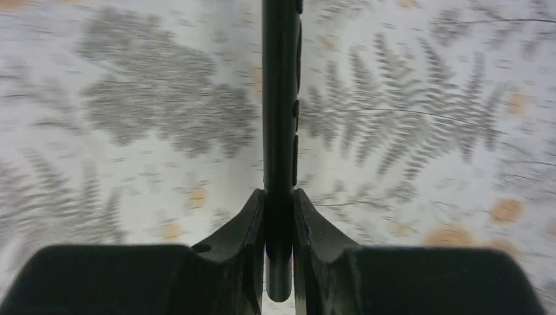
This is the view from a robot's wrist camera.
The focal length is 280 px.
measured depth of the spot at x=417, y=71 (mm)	196
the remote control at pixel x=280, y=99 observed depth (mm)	101
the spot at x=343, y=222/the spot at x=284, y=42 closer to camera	spot at x=284, y=42
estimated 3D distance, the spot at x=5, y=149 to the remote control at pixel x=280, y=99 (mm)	217
